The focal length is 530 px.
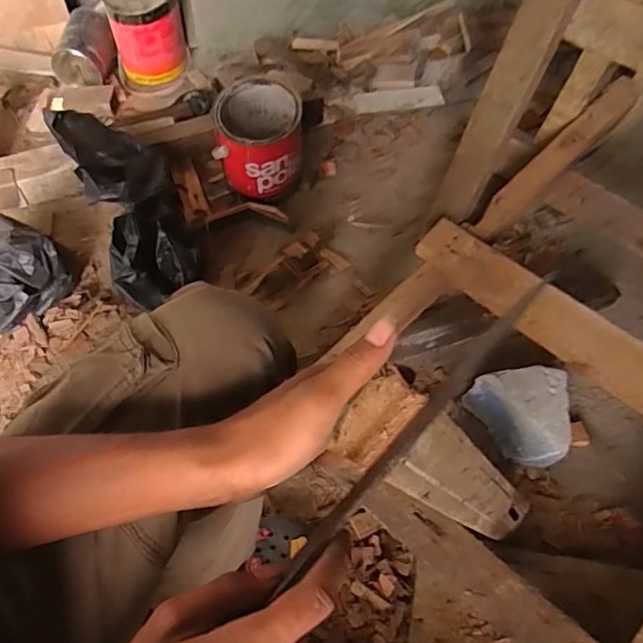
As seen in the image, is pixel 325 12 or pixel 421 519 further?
pixel 325 12

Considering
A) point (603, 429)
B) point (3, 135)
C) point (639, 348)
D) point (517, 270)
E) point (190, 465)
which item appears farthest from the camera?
point (3, 135)

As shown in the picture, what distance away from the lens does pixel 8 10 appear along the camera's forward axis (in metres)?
1.18

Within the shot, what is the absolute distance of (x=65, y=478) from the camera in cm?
26.1

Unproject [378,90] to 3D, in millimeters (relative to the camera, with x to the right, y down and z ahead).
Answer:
(105, -470, 1235)

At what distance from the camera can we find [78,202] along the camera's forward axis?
1050 millimetres

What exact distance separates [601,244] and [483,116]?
0.43 metres

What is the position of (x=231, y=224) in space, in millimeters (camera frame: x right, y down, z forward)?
(-177, -171, 1009)

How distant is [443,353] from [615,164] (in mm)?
567

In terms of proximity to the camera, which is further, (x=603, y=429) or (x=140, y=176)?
(x=140, y=176)

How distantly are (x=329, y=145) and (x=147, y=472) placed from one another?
976 millimetres

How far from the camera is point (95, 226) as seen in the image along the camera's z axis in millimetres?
1017

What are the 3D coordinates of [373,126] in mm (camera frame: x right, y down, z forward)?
(91, -382, 1180)

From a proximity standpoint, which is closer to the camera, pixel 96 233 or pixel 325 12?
pixel 96 233

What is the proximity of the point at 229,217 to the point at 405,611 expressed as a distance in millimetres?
726

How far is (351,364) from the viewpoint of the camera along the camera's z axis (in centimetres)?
27.9

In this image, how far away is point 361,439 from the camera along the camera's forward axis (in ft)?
1.03

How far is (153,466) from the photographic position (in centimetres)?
26.7

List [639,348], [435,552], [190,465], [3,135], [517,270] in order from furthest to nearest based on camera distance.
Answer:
[3,135]
[517,270]
[639,348]
[435,552]
[190,465]

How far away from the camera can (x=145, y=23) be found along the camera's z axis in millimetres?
1146

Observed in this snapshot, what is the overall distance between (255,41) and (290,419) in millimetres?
1191

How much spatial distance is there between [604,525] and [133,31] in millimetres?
1244

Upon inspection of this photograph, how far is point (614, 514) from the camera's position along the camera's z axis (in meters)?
0.74
